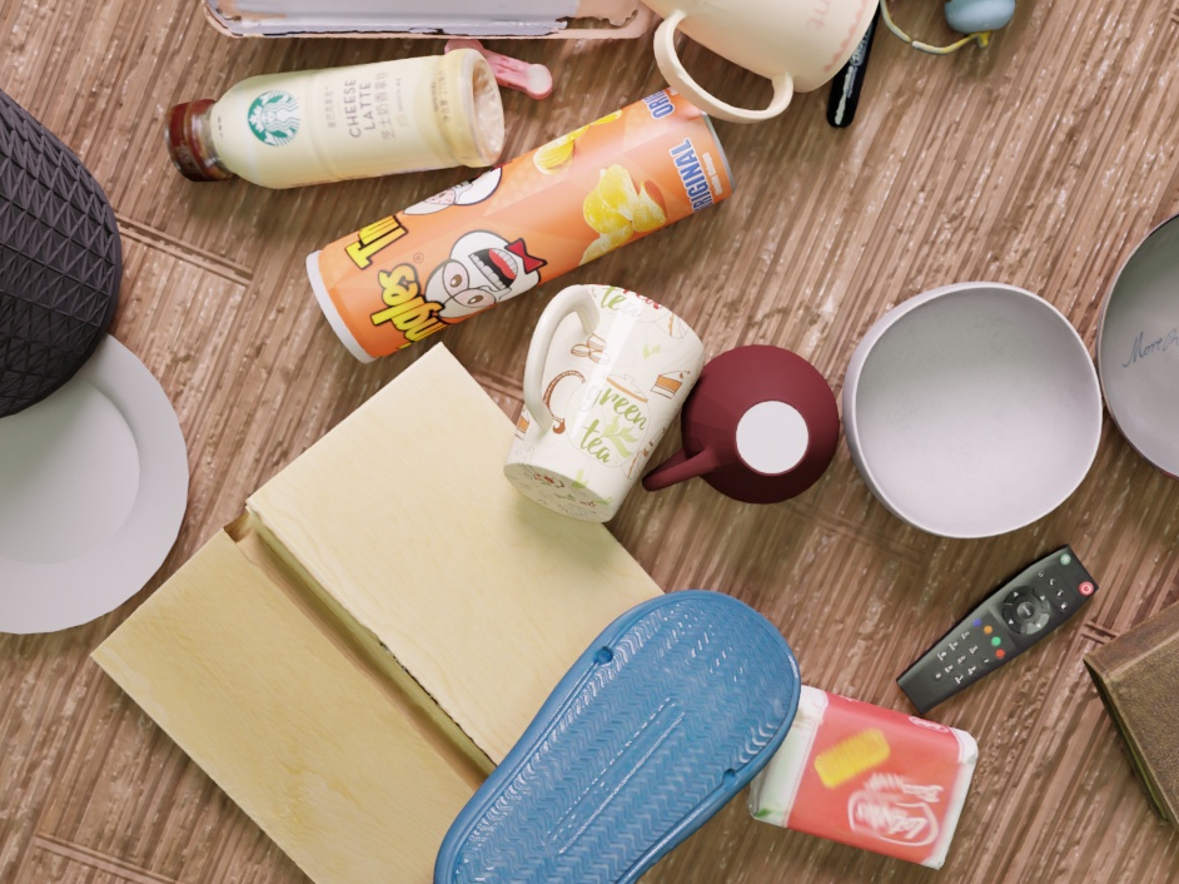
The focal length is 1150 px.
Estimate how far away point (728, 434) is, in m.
0.55
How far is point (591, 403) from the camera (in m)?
0.52
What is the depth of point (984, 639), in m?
0.65
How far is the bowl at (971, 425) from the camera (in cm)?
61.4
